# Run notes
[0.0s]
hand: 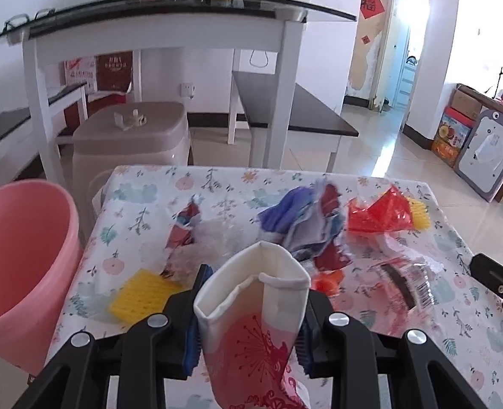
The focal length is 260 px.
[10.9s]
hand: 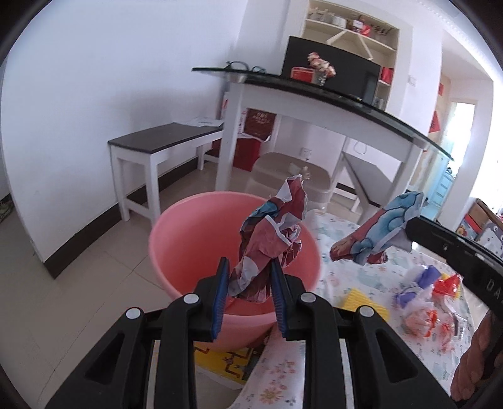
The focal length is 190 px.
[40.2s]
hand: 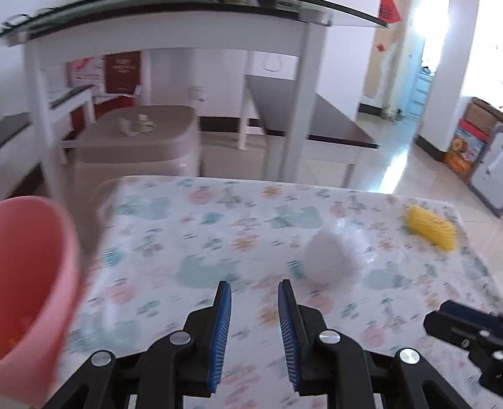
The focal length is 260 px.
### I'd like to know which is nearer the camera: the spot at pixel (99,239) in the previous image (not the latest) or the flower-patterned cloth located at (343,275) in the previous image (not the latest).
flower-patterned cloth located at (343,275) in the previous image (not the latest)

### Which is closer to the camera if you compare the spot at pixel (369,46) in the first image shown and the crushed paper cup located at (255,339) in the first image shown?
crushed paper cup located at (255,339) in the first image shown

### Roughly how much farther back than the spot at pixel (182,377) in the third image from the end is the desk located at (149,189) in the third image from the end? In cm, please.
26.6

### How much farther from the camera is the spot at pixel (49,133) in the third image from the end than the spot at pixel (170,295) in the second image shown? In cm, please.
33.9

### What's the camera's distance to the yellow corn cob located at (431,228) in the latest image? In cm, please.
29.9

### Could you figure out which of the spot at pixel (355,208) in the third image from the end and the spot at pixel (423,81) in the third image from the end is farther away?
spot at pixel (423,81) in the third image from the end

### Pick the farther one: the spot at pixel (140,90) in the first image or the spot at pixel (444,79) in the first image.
spot at pixel (444,79) in the first image

